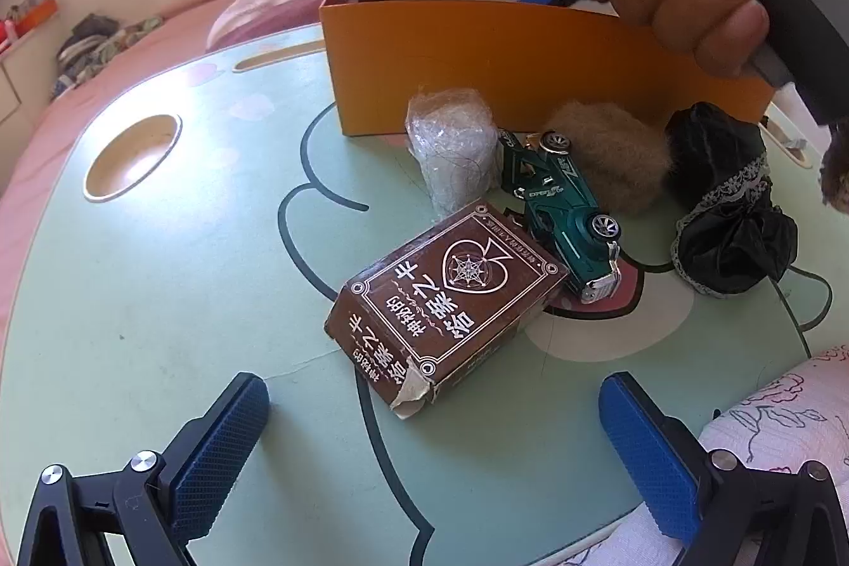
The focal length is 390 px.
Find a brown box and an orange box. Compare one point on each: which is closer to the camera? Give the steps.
Brown box: pixel (419, 318), depth ~ 10.4 cm
Orange box: pixel (528, 57), depth ~ 14.0 cm
Depths: 10.4 < 14.0
Closer: brown box
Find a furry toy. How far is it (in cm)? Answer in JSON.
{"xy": [623, 157], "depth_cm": 13.6}
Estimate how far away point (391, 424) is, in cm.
10.6
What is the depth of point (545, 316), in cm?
12.5
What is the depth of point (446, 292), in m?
0.109
